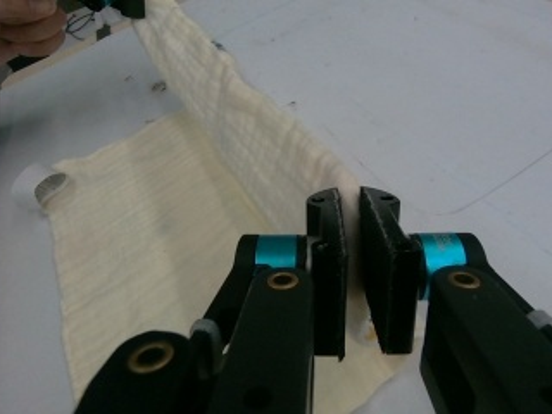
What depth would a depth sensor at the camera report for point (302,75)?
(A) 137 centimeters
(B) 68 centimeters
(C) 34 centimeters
C
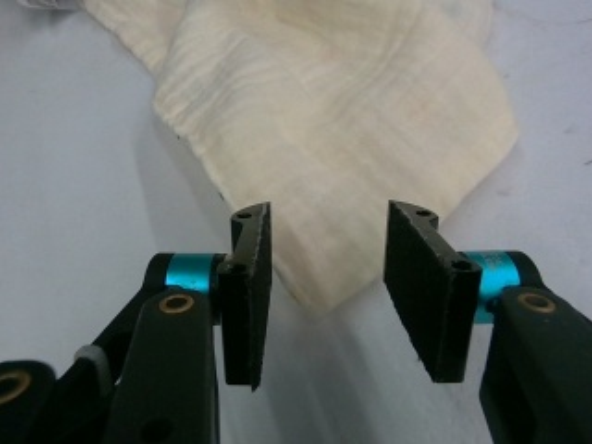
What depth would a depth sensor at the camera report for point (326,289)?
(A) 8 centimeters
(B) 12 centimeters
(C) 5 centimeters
B
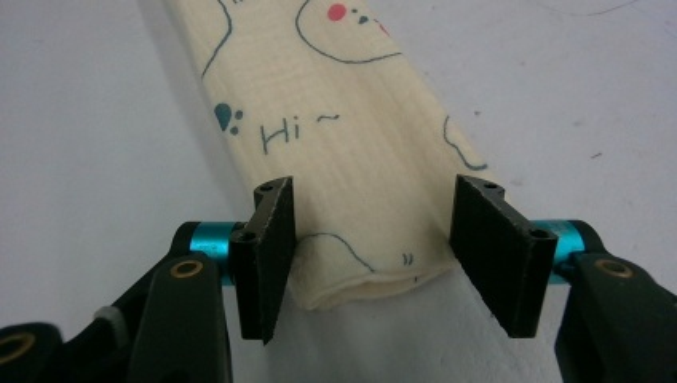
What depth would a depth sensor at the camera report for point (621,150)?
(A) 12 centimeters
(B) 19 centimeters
A
